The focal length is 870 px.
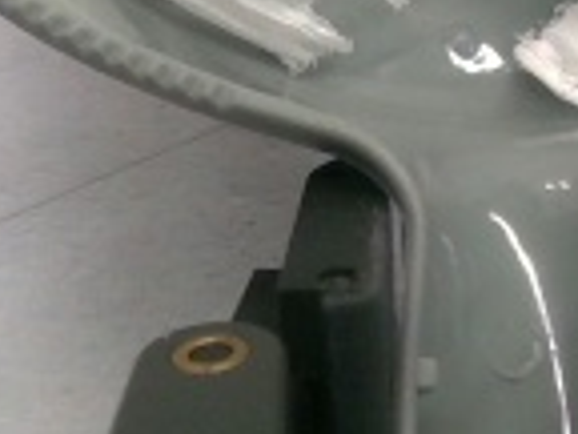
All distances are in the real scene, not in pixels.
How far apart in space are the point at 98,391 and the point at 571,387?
9.4cm

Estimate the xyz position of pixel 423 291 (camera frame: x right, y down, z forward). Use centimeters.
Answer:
(1.5, 0.8, 9.3)

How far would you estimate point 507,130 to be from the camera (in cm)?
11.4

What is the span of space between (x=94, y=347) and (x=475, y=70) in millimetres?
82

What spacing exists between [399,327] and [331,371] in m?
0.01

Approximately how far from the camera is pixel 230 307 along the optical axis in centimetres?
16.3

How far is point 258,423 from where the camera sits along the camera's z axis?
0.07 meters

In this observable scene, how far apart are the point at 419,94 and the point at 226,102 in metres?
0.03

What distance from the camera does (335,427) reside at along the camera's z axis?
80mm

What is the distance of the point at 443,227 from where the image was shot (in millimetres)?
98

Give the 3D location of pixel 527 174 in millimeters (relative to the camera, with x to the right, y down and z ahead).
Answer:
(28, -5, 100)

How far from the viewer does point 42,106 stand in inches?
7.26

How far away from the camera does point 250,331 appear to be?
0.267 feet

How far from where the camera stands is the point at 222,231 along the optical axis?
17.1 cm

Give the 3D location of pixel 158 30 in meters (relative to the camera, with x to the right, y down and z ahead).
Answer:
(-0.016, -0.023, 0.120)

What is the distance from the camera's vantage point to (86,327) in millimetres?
161
